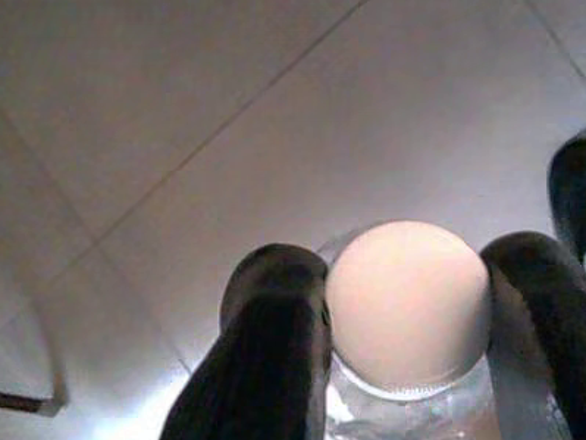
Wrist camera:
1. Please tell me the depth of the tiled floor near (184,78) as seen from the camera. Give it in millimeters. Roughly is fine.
671 mm
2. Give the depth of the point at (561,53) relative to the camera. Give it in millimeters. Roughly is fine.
548 mm
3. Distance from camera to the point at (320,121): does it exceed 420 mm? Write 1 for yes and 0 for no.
1
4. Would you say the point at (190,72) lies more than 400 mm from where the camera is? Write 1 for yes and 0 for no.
1
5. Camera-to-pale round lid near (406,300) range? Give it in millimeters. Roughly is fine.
85 mm
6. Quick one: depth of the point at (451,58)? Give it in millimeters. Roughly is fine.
580 mm
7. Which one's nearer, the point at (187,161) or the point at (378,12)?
The point at (378,12)
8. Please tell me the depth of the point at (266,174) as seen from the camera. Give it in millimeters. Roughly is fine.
664 mm
